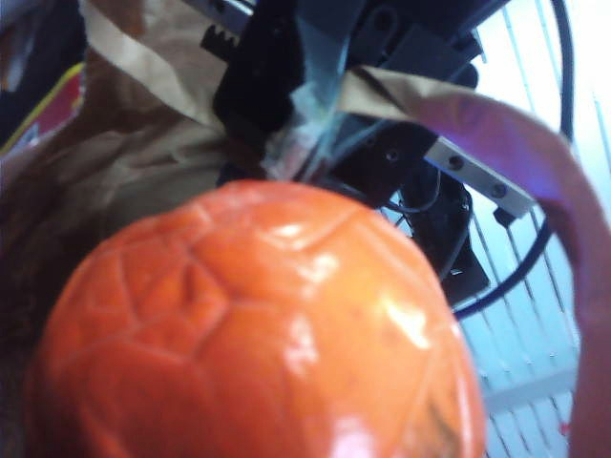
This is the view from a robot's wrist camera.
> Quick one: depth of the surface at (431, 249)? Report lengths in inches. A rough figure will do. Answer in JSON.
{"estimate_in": 14}
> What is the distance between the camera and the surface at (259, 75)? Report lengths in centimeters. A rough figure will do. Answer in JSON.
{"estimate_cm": 15}
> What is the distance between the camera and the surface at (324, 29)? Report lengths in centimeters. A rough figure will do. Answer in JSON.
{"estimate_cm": 13}
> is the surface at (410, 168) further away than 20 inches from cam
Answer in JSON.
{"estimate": false}
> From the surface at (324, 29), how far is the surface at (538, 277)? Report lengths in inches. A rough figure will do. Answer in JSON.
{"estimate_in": 42}
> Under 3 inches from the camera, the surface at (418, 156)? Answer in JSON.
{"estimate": false}
